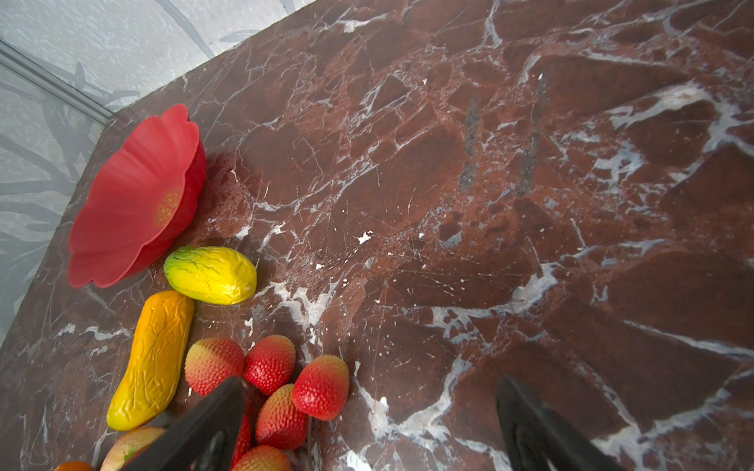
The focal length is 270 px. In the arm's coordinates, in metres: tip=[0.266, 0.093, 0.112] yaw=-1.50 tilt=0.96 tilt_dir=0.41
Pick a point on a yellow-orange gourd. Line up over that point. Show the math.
Yellow-orange gourd: pixel (145, 393)
Going straight down, the gripper lands at: (429, 376)
Gap right in the image ≈ -0.258 m
Gap up in the image ≈ -0.016 m
Image right, in the arm's axes = (cos(yaw), sin(yaw)) = (cos(-1.50), sin(-1.50)) = (0.071, -0.997)
Image up, in the arm's axes = (-sin(yaw), cos(yaw)) = (0.997, 0.071)
Move = gap right · image right + gap up · image up = -0.258 · (0.071, -0.997) + (-0.016) · (0.997, 0.071) = (-0.034, 0.256) m
Goal = tip + move = (0.266, 0.093) + (-0.034, 0.256) = (0.232, 0.349) m
Distance to move = √((-0.034)² + 0.256²) = 0.258 m
Lined up before moving (within 0.02 m)? 0.258 ≥ 0.02, so no
